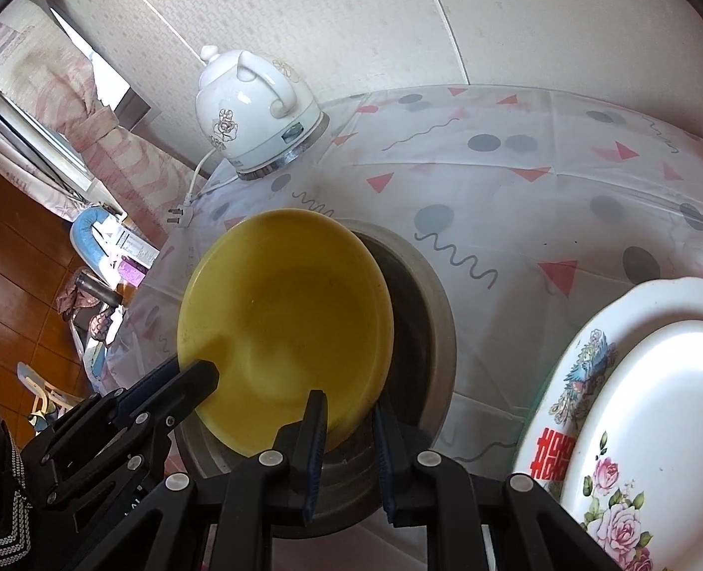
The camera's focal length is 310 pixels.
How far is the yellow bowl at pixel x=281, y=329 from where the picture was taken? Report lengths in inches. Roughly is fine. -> 7 inches
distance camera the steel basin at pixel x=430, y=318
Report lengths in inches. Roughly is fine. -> 5 inches
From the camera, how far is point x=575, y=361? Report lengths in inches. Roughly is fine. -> 4 inches
